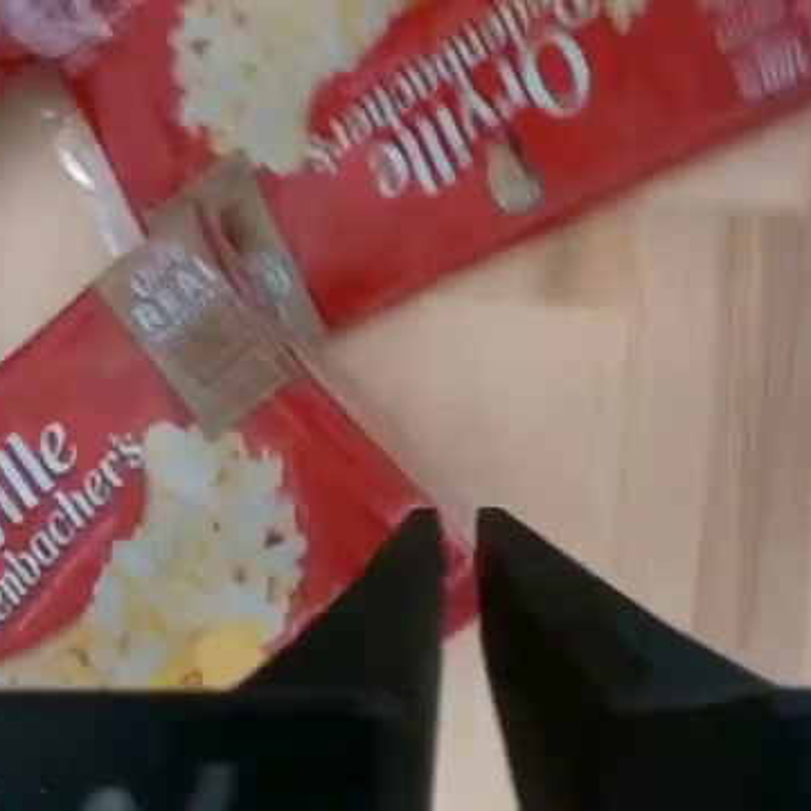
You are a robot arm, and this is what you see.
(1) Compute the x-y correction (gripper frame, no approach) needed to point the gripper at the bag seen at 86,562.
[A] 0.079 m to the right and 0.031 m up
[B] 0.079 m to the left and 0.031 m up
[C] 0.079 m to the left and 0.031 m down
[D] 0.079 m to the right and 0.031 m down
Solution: C
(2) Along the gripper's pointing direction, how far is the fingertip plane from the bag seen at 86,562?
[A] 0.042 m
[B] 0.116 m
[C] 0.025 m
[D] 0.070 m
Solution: A
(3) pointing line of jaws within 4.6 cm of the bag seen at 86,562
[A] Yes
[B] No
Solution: B
